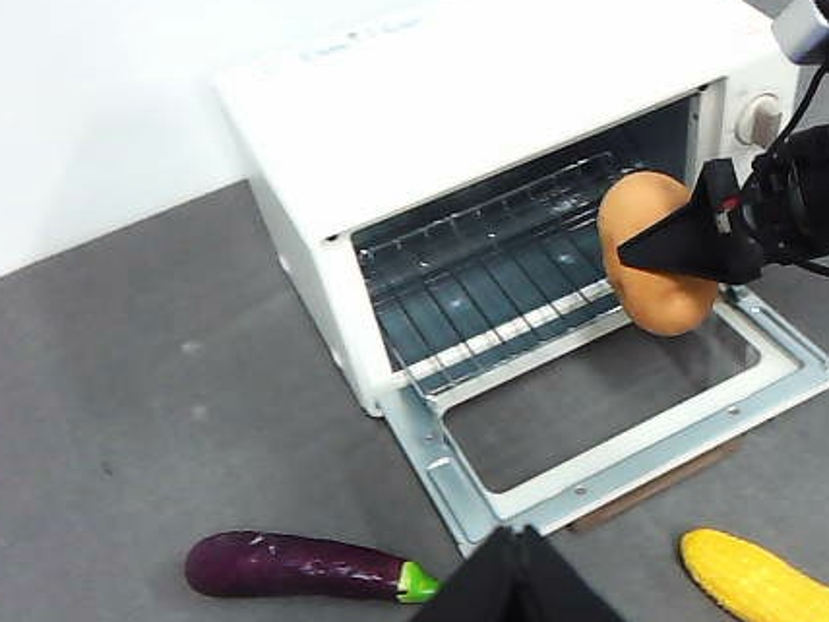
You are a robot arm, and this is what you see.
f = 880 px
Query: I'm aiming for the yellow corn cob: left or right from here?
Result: right
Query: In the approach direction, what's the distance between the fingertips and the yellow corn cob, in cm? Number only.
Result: 31.7
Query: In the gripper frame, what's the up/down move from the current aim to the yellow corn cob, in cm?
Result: down by 23.3
